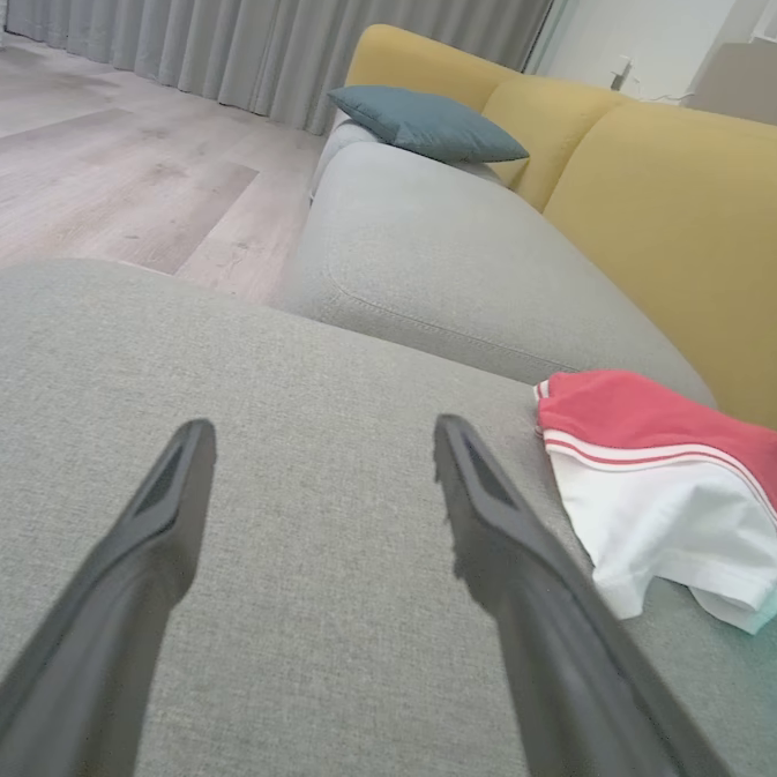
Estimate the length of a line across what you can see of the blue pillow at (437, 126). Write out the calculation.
Actual span ≈ 64.4 cm
Edges: (330, 91), (525, 156)
Apparent span = √((525 - 330)² + (156 - 91)²) = 206 px
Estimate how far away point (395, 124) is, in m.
1.551
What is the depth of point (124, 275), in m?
0.449
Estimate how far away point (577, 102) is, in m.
1.596
